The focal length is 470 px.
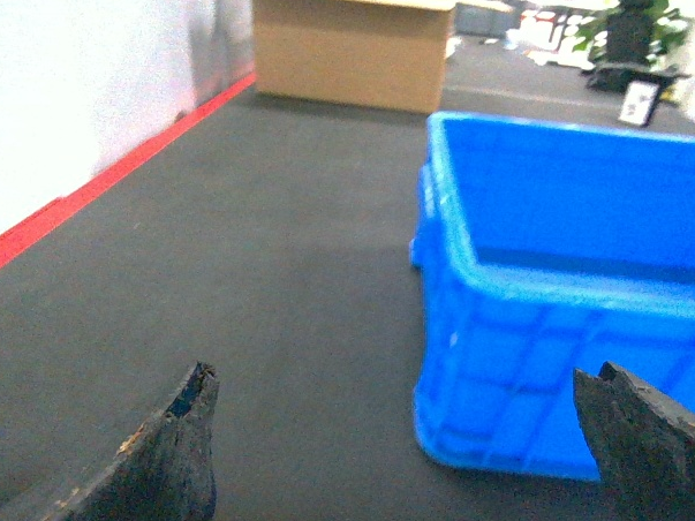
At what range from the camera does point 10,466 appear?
0.330 m

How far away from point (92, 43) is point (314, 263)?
1.629 feet

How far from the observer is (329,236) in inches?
24.26

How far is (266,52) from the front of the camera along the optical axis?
109.8cm

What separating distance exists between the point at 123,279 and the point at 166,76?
0.570 meters

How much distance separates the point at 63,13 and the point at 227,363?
1.844 feet

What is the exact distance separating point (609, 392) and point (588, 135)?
478mm

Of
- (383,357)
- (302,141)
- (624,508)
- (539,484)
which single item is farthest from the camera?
(302,141)

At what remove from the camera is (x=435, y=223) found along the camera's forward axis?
0.362m

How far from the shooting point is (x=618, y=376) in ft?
0.294

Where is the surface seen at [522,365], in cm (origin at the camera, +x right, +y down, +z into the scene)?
(10.4, 6.3, 27.1)

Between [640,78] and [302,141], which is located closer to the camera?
[302,141]

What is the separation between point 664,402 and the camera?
0.262 feet

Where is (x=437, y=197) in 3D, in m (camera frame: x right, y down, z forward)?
(0.069, -0.048, 0.355)

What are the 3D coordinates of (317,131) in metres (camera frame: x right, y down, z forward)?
(-0.061, -0.267, 0.979)

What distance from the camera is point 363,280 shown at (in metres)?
0.534

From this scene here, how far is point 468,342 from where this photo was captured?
0.881 ft

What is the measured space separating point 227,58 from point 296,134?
40.3cm

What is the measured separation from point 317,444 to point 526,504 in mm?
156

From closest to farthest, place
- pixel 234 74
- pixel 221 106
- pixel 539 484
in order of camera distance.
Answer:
pixel 539 484
pixel 221 106
pixel 234 74

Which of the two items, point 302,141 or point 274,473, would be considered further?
point 302,141

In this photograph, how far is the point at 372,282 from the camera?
53.2 cm

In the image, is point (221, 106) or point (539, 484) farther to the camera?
point (221, 106)
